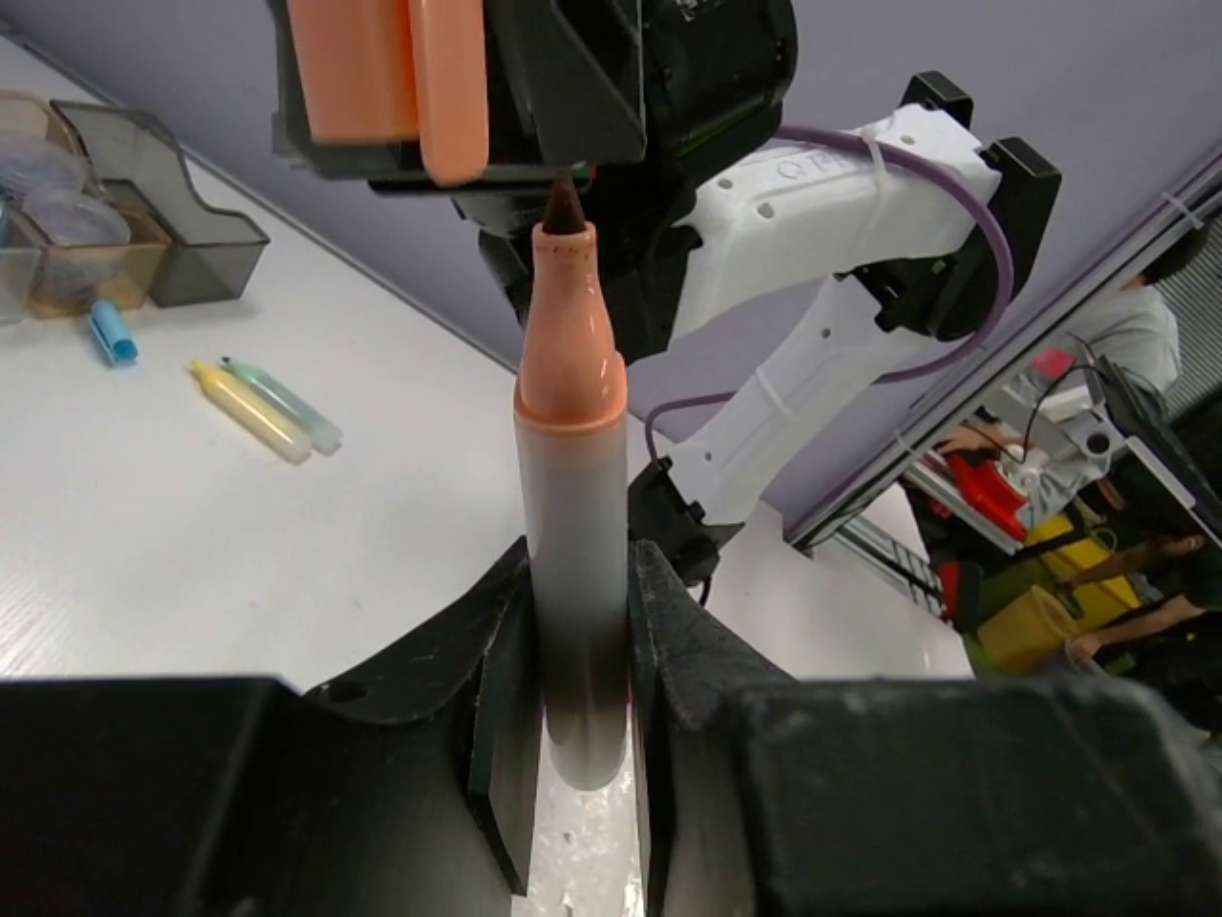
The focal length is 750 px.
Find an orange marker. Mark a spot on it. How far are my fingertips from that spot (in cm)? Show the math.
Where the fingertips would meet: pixel (587, 551), depth ≈ 14.9 cm
Orange marker: pixel (569, 396), depth ≈ 9.0 cm
Ahead = object depth - fingertip depth = 9.0 - 14.9 = -5.9 cm
Right of the fingertips ≈ 0.0 cm
Down from the fingertips ≈ -2.5 cm
Total distance = √(ahead² + right² + down²) = √((-5.9)² + 0.0² + (-2.5)²) = 6.4 cm
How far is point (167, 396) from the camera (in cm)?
50.7
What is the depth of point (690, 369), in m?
0.84
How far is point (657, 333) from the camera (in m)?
0.31
